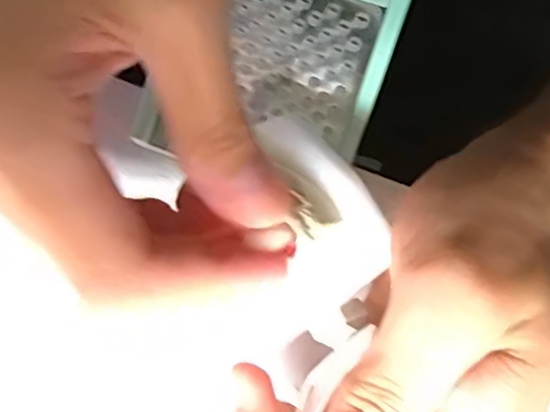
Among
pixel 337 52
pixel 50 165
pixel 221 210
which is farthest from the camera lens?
pixel 337 52

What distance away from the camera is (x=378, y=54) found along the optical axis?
0.210 metres

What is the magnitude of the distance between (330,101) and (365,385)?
0.095 metres

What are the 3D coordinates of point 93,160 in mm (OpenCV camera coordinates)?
(-37, -10, 148)

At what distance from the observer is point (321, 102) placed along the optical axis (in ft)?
0.747

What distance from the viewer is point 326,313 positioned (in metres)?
0.215

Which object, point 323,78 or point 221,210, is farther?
point 323,78

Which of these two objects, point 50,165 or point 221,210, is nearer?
point 50,165

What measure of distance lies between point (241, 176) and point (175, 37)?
0.038 m

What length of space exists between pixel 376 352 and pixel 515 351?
3.1cm

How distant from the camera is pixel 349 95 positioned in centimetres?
22.4

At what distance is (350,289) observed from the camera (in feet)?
0.680

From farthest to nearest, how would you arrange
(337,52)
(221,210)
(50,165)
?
1. (337,52)
2. (221,210)
3. (50,165)

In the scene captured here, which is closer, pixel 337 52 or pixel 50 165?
pixel 50 165

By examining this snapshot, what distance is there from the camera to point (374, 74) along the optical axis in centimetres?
21.6

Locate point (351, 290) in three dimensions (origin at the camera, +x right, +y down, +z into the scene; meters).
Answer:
(0.022, 0.023, 0.207)

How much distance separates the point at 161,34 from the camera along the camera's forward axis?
159 mm

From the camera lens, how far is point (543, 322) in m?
0.167

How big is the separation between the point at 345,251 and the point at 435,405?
5.1 centimetres

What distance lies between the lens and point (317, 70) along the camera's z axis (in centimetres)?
22.0

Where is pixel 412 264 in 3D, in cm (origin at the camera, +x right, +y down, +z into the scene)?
(3.2, 1.3, 16.9)

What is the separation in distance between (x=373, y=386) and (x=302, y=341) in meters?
0.062

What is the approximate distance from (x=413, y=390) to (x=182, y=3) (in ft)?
0.329
